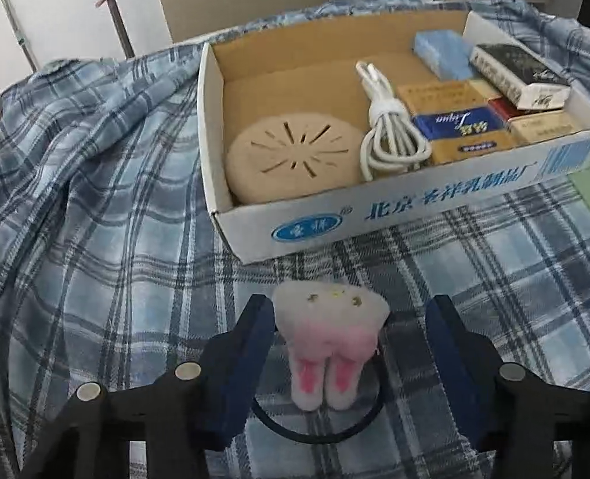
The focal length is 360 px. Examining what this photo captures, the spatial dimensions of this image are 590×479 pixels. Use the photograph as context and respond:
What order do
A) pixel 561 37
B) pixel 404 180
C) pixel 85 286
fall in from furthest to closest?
pixel 561 37 > pixel 85 286 > pixel 404 180

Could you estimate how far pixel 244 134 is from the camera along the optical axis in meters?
0.198

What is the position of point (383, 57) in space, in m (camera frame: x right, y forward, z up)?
(0.072, 0.269, 0.155)

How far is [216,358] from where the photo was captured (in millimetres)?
84

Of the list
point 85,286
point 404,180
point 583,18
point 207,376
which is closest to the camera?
point 207,376

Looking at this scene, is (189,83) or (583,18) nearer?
(189,83)

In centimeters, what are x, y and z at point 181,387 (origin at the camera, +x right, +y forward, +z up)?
(-2.6, 7.2, -3.3)

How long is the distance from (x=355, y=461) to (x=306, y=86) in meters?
0.244

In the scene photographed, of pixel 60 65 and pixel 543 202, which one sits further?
pixel 60 65

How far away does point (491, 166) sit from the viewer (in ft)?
0.484

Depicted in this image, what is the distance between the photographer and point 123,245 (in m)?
0.189

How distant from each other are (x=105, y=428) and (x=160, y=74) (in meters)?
0.310

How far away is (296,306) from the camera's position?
0.434 feet

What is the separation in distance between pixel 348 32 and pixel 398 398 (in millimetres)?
266

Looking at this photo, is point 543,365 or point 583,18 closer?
point 543,365

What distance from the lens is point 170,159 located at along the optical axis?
22.6 cm

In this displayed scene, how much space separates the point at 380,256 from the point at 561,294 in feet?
0.314

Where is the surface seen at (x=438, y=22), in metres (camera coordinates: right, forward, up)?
(0.123, 0.255, 0.193)

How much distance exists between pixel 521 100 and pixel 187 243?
21.3 centimetres

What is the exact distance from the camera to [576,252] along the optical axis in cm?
14.9

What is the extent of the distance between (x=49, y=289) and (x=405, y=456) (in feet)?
0.665

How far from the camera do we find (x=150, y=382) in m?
0.141

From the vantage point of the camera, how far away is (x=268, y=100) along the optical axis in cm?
24.8
